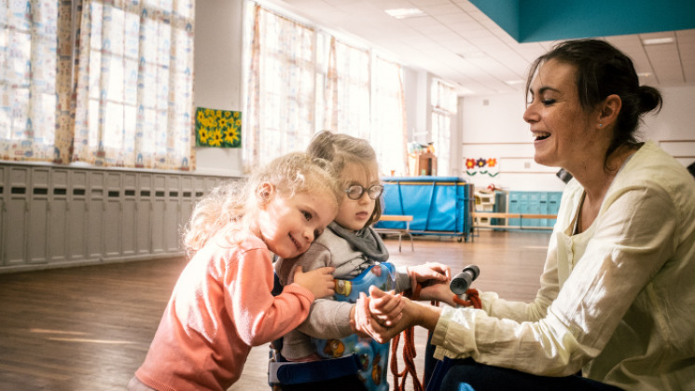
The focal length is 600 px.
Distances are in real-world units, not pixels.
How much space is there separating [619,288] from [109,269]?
5.53 metres

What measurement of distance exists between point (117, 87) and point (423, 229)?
5714mm

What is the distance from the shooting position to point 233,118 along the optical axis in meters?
8.05

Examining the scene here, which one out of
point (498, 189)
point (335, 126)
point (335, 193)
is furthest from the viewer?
point (498, 189)

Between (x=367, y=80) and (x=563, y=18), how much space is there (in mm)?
3751

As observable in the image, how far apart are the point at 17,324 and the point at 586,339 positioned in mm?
3278

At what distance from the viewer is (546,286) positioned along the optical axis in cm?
154

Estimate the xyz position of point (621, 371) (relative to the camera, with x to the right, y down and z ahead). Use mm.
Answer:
(519, 334, 1130)

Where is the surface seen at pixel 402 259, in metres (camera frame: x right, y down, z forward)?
(0.63, 0.74, 6.88)

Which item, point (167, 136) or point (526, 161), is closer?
point (167, 136)

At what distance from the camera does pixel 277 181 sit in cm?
138

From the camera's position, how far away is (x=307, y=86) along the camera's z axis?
32.1 ft

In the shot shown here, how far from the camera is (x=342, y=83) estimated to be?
10922mm

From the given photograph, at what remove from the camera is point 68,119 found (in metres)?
5.86

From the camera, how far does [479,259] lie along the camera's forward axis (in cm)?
720

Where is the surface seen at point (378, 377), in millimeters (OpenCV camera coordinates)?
(75, 442, 1448)

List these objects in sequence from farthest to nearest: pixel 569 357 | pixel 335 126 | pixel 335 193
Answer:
pixel 335 126 → pixel 335 193 → pixel 569 357

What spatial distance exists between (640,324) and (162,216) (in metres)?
6.43

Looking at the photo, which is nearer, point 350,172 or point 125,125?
point 350,172

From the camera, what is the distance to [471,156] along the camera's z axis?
16.9 meters

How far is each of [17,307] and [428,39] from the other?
845cm

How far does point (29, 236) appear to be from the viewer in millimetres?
5512

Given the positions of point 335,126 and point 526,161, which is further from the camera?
point 526,161
